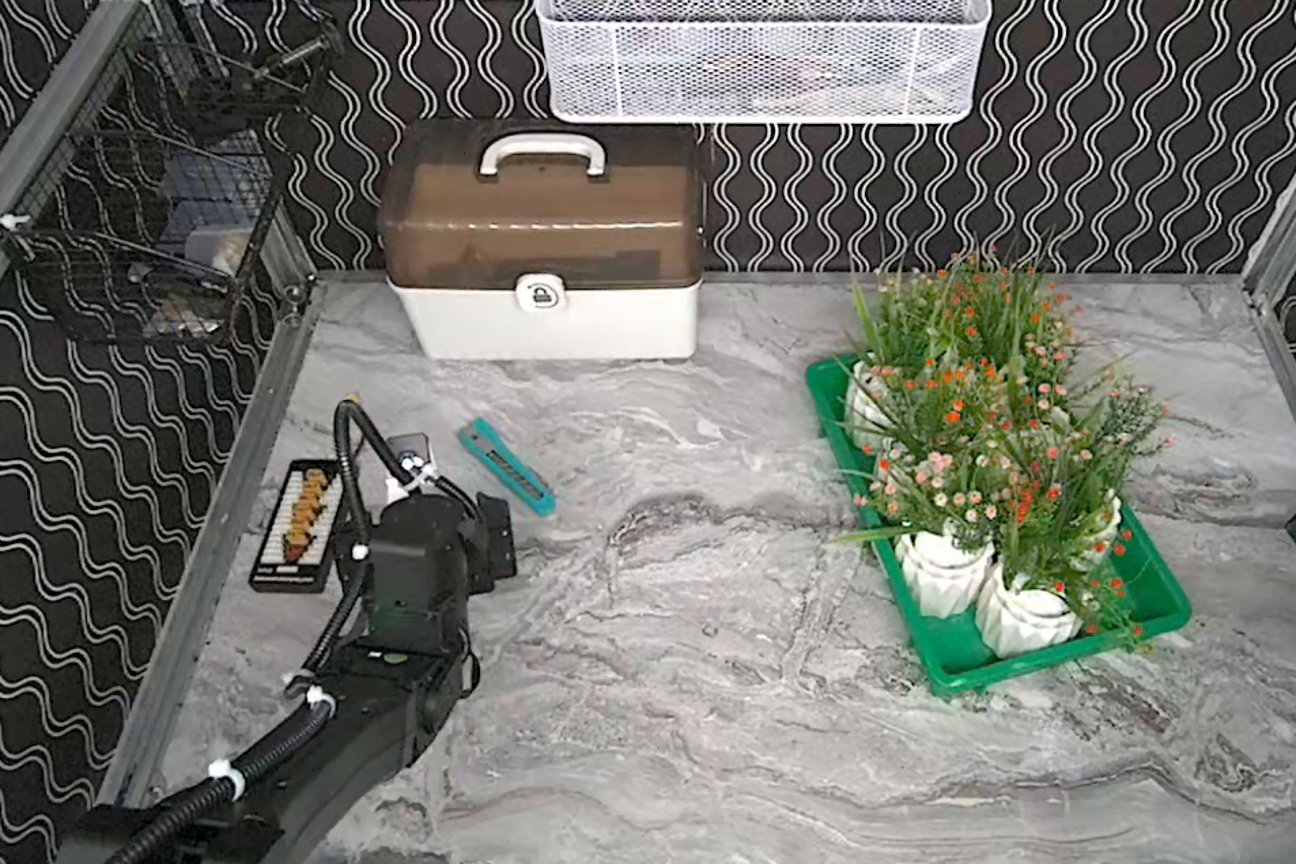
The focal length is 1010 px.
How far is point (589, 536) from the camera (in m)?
1.004
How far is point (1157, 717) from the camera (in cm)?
89.5
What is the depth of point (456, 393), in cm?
111.9
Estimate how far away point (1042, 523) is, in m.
0.856
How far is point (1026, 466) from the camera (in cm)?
93.1
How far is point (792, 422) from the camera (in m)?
1.100
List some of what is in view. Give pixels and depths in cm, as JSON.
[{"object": "green grass plant white pot", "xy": [907, 335], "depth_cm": 100.5}, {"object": "grass plant far right pot", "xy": [1050, 573], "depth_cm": 88.5}, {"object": "green plastic tray", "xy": [1141, 593], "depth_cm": 95.0}]
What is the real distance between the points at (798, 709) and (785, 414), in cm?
32.9
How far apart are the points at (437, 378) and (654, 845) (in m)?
0.555
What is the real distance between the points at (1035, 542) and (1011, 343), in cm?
19.7
